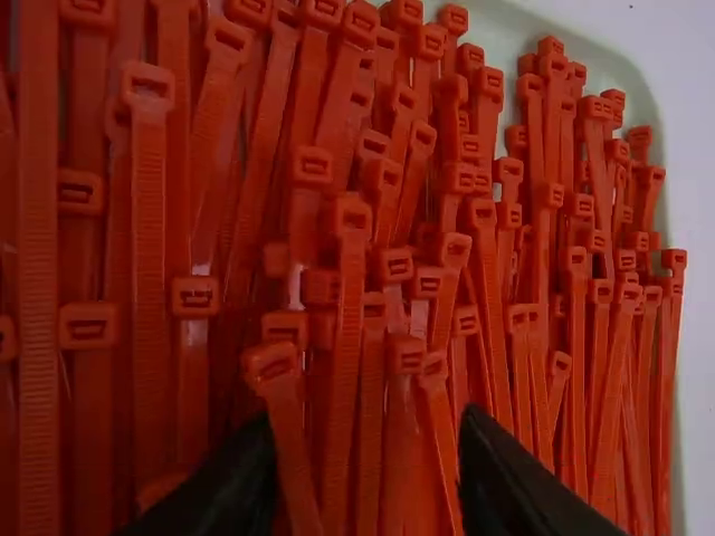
the strap at (38, 27) alignment move from the gripper axis:
Left: 2.4 inches, up: 3.1 inches.
the strap at (38, 27) approach depth from the jaw tips:
0.8 inches.
